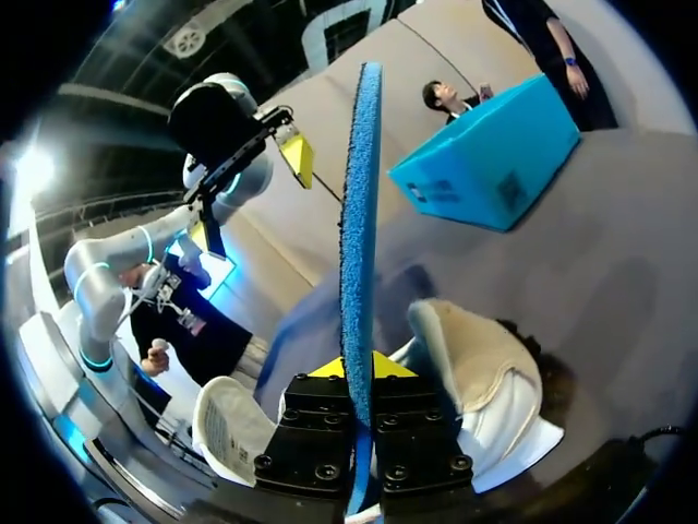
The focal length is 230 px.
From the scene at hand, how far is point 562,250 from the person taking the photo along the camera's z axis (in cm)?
17.0

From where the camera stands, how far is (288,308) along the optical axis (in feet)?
6.664

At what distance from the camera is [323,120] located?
1393 millimetres

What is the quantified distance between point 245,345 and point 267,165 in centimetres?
84.8

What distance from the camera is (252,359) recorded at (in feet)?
2.958

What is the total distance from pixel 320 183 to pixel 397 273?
125.8 cm

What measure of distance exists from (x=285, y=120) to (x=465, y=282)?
264 mm

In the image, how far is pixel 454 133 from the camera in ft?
1.783

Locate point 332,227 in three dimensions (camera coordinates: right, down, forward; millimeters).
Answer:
(-236, -296, 1636)

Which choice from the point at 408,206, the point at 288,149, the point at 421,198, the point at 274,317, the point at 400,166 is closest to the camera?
the point at 288,149

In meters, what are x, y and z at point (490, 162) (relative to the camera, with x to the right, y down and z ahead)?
(0.156, -0.132, 0.232)

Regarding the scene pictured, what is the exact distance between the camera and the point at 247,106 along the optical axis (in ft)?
0.701

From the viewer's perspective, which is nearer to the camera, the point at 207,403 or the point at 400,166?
the point at 207,403

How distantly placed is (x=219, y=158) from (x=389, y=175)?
0.445m

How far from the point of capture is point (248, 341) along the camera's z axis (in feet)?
3.065

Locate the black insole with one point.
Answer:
(358, 218)

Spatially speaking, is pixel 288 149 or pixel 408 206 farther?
pixel 408 206

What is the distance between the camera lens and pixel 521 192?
24.8 centimetres
